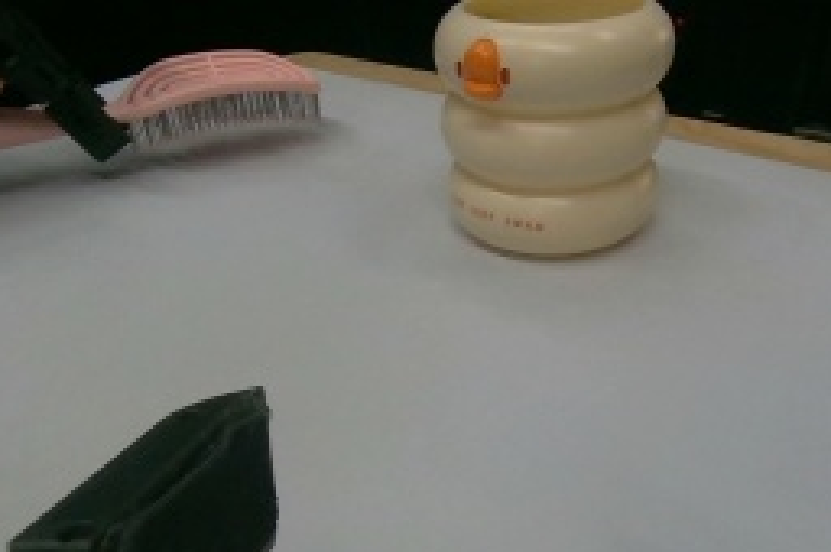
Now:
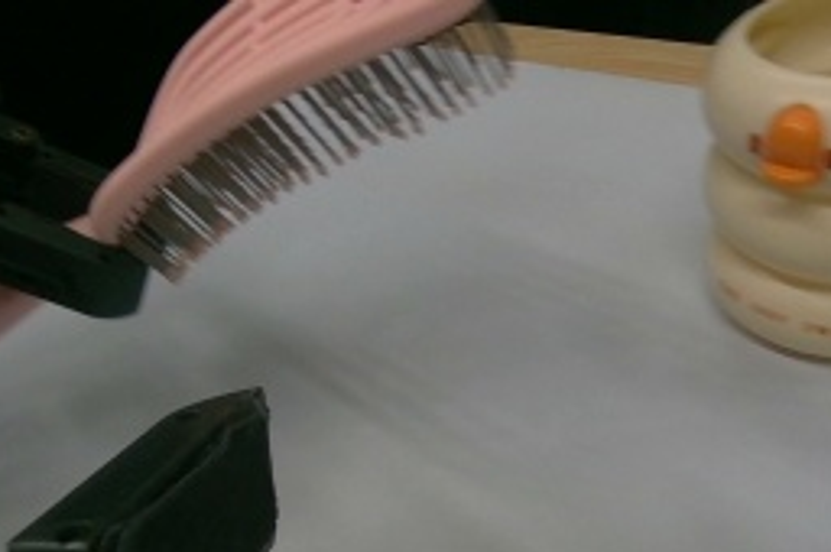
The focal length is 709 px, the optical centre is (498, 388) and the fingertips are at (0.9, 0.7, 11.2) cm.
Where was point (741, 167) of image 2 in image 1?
[456, 95]
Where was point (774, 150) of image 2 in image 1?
[470, 72]
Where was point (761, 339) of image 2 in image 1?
[487, 245]
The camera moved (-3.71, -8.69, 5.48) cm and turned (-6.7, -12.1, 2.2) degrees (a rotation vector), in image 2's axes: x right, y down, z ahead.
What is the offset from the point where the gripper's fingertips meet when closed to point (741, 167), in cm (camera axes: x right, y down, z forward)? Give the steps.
In image 1: (456, 95)
Lens distortion: small
Corrected for the turn = (456, 95) rotated by (6.7, 12.1, -2.2) degrees = (595, -12)
Shift in y = -12 - 167 = -179 px
Pixels from centre = -12 - 388 = -400 px
Depth = (focal length × move down - pixels from centre × move ahead) / shift = (709 × (-8.69) - (-400) × 5.48) / (-179) = (-6161.21 - (-2192)) / (-179) = -3969.21 / (-179) = 22.2 cm
Right of the camera = (x - centre x) × depth / focal length = (741 - 498) × 22.2 / 709 = 7.6 cm
Down from the camera = (y - centre y) × depth / focal length = (167 - 388) × 22.2 / 709 = -6.9 cm
Offset = (right, down, depth) - fingertips = (7.6, -6.9, 22.2) - (0.9, 0.7, 11.2) = (6.7, -7.6, 11.0) cm
Between the fingers? no
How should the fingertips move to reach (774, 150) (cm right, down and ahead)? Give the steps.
In image 1: (470, 72)
Lens distortion: small
Corrected for the turn = (470, 72) rotated by (6.7, 12.1, -2.2) degrees = (609, -40)
Shift in y = -40 - 150 = -190 px
Pixels from centre = -40 - 388 = -428 px
Depth = (focal length × move down - pixels from centre × move ahead) / shift = (709 × (-8.69) - (-428) × 5.48) / (-190) = (-6161.21 - (-2345.44)) / (-190) = -3815.77 / (-190) = 20.1 cm
Right of the camera = (x - centre x) × depth / focal length = (774 - 498) × 20.1 / 709 = 7.8 cm
Down from the camera = (y - centre y) × depth / focal length = (150 - 388) × 20.1 / 709 = -6.7 cm
Offset = (right, down, depth) - fingertips = (7.8, -6.7, 20.1) - (0.9, 0.7, 11.2) = (6.9, -7.4, 8.9) cm
Between the fingers? no
